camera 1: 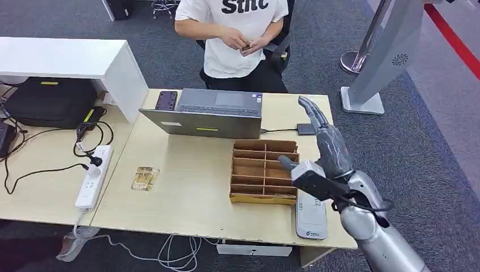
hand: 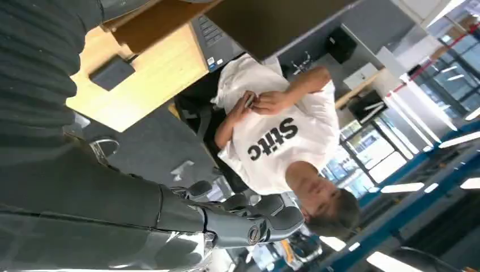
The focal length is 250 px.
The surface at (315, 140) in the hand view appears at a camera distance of 83.7 cm.
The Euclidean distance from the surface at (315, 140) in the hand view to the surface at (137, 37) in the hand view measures 67.4 cm.
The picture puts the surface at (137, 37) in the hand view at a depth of 29.8 cm.
